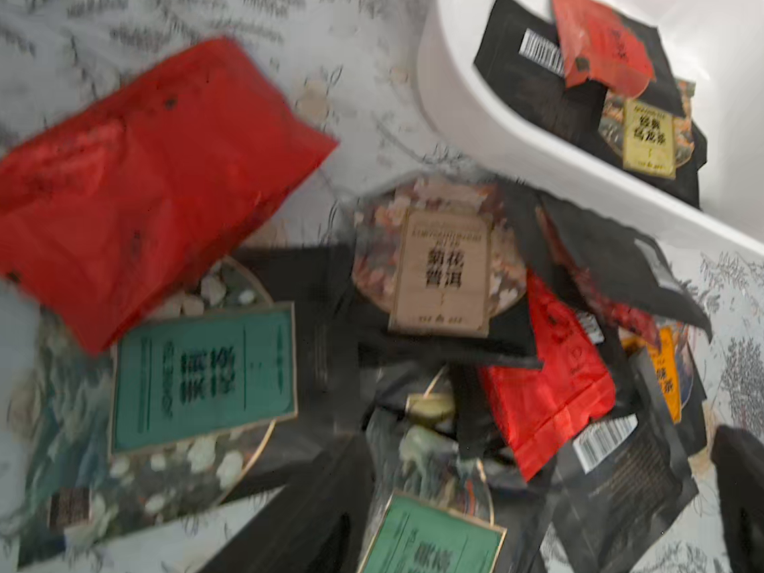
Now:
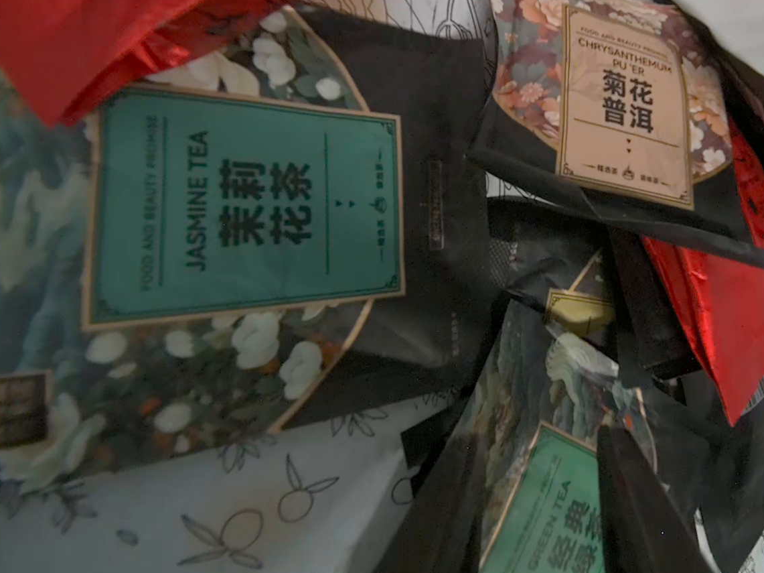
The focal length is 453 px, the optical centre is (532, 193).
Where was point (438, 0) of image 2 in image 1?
[322, 220]
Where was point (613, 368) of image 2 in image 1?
[454, 447]
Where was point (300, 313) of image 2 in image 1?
[228, 435]
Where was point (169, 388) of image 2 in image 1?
[152, 487]
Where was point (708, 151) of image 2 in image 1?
[503, 292]
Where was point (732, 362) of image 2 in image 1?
[528, 436]
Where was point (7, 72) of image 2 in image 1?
[72, 331]
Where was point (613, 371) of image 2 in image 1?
[454, 449]
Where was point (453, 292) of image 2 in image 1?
[334, 408]
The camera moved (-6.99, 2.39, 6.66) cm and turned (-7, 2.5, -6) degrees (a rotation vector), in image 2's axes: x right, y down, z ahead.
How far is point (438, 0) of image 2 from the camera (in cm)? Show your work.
Match in image 1: (322, 220)
Lens distortion: small, but non-square pixels can throw off triangulation
Depth by eye: about 11.4 cm
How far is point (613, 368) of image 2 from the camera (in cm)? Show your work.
Match in image 1: (454, 447)
Lens distortion: small, but non-square pixels can throw off triangulation
Depth by eye: about 12.3 cm
